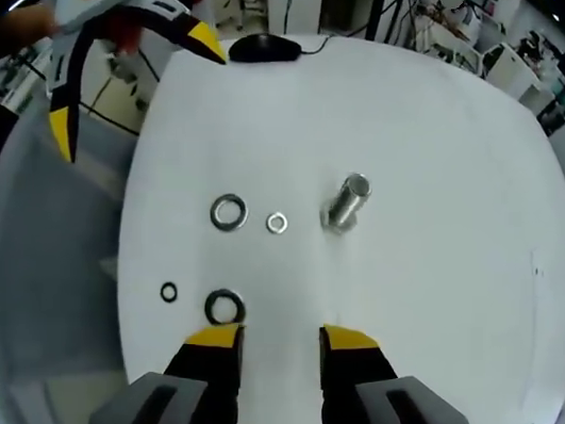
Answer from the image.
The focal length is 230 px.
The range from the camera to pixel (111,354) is 14.9 cm.
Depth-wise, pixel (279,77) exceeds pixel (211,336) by 18.8 cm.
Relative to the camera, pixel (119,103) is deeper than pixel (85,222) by 105.1 cm.
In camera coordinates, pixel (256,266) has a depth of 18.5 cm.
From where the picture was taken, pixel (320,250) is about 19.0 cm away.
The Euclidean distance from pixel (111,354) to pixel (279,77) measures 39.7 cm.
